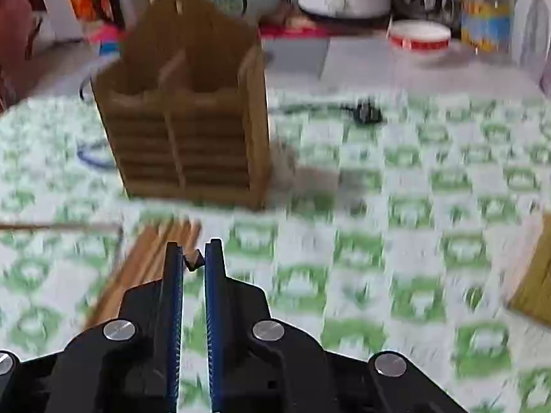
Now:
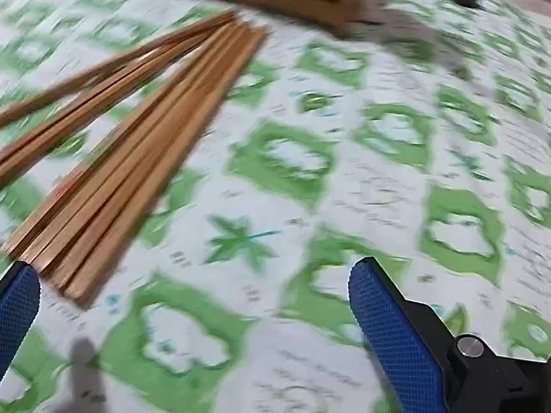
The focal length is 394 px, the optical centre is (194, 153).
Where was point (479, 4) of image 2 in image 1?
[383, 117]
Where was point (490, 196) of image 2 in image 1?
[375, 317]
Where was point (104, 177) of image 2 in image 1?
hidden
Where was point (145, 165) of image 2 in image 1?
hidden
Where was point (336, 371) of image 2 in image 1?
out of view
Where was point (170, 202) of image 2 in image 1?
hidden
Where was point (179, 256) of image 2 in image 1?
hidden
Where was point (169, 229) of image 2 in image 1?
hidden
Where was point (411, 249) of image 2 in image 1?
hidden
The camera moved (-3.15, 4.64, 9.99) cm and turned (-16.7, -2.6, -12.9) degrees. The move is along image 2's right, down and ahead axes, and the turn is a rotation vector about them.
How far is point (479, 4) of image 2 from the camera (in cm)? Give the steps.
Match in image 1: (383, 117)
Lens distortion: too large to triangulate
Estimated depth ≈ 31.9 cm
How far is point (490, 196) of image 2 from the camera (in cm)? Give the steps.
Match in image 1: (375, 317)
Lens distortion: too large to triangulate
Estimated depth ≈ 15.4 cm
